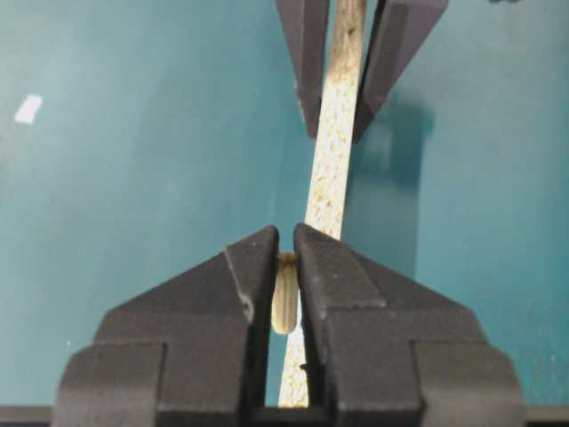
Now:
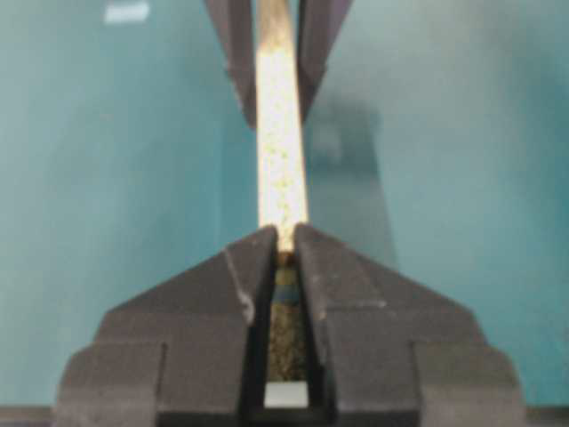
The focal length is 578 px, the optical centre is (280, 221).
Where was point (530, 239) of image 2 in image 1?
[496, 323]
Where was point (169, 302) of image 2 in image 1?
on the gripper
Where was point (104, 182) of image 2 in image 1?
[160, 224]
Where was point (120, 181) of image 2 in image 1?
[173, 224]
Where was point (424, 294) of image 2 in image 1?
on the gripper
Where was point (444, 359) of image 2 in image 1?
on the gripper
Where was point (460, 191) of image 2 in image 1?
[449, 271]
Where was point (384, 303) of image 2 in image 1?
on the gripper
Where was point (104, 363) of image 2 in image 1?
on the gripper
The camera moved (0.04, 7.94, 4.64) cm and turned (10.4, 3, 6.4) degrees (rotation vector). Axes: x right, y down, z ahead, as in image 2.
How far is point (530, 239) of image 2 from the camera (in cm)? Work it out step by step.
Match in image 1: (496, 323)
Lens distortion: small
Without the rotation = (496, 323) rotated by (-10.4, -3, -6.4) degrees = (487, 408)
Parallax in y = 408 - 239 = 169 px
Pixels from centre = 408 - 221 = 187 px
Depth = (focal length · move down - pixels from centre · move ahead) / parallax = (578 · 7.94 - 187 · 4.64) / 169 = (4589.32 - 867.68) / 169 = 3721.64 / 169 = 22.0 cm
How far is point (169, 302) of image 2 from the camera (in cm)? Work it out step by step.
Match in image 1: it moves with the camera, so can't triangulate
Depth by eye ≈ 8.7 cm
